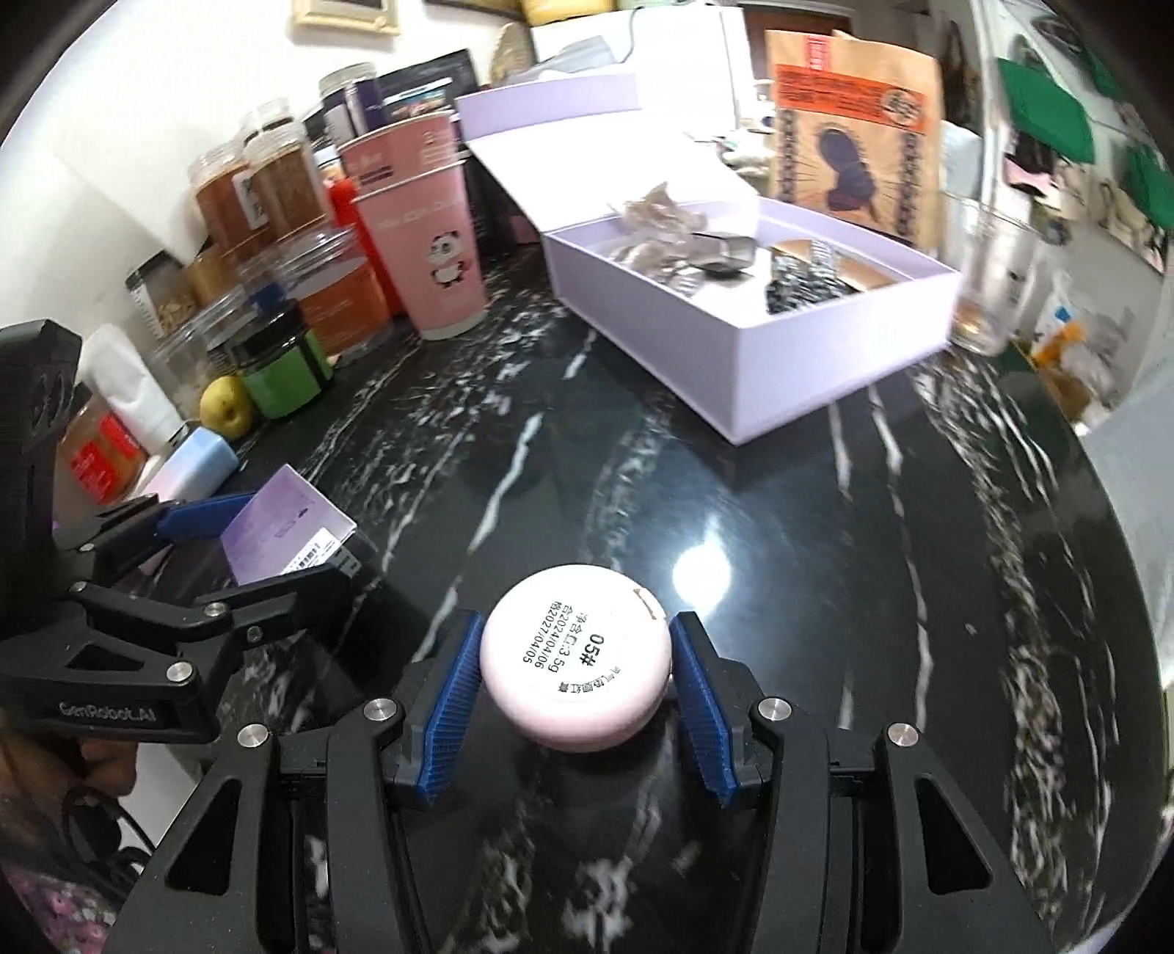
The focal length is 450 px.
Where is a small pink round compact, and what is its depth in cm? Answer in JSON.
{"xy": [577, 650], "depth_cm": 10.4}
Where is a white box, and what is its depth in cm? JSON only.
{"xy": [572, 147], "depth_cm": 35.5}
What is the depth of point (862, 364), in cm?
20.5
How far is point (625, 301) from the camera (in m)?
0.24
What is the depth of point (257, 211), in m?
0.26
